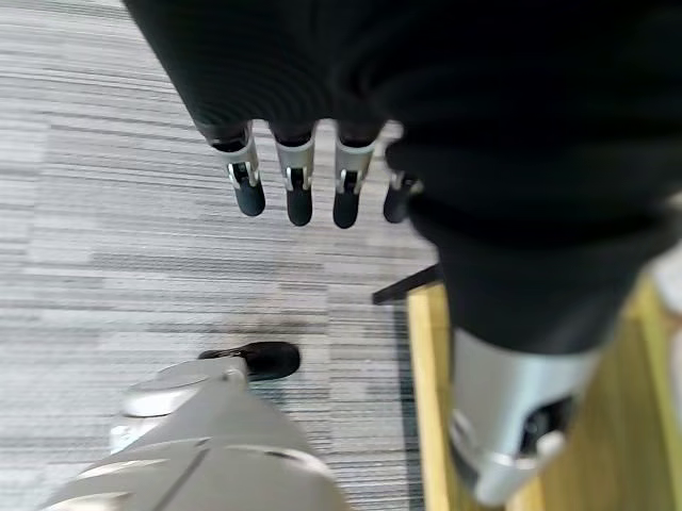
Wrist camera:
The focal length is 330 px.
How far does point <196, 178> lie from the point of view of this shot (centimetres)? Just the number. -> 59.8
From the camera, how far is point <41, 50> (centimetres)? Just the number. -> 57.6
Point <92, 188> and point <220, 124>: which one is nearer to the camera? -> point <220, 124>
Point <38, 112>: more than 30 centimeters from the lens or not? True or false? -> True
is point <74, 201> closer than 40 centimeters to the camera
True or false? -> False
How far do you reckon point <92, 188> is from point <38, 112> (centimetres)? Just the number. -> 16.7
